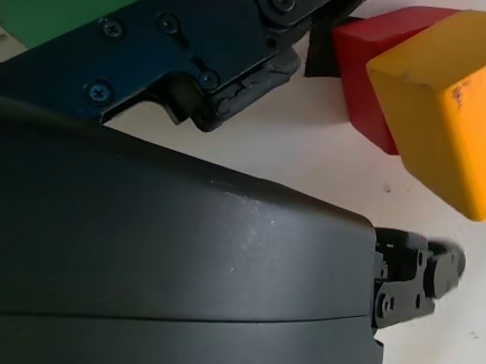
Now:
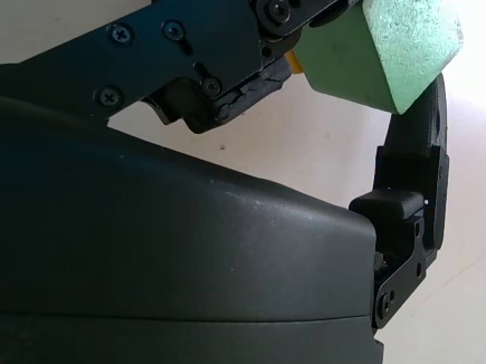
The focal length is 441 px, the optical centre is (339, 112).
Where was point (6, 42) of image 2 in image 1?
[150, 114]
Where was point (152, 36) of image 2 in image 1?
on the gripper
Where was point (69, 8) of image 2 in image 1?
hidden
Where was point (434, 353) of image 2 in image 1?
out of view
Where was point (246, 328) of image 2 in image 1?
on the gripper
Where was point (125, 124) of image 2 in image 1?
hidden
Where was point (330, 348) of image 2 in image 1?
on the gripper
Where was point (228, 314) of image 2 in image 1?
on the gripper
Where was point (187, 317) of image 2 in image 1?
on the gripper
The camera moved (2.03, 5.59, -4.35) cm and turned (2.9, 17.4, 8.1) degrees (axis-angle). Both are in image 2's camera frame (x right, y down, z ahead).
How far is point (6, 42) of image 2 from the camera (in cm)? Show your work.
Same point in image 1: (150, 114)
Lens distortion: small
Without the rotation = (150, 114) rotated by (-2.9, -17.4, -8.1) degrees = (-35, 182)
Parallax in y = 182 - 42 = 140 px
Pixels from centre = 182 - 112 = 70 px
Depth = (focal length * move down - pixels from centre * move ahead) / parallax = (441 * 5.59 - 70 * (-4.35)) / 140 = (2465.19 - (-304.5)) / 140 = 2769.69 / 140 = 19.8 cm
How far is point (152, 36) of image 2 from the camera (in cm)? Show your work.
Same point in image 1: it moves with the camera, so can't triangulate
Estimated depth: about 7.6 cm
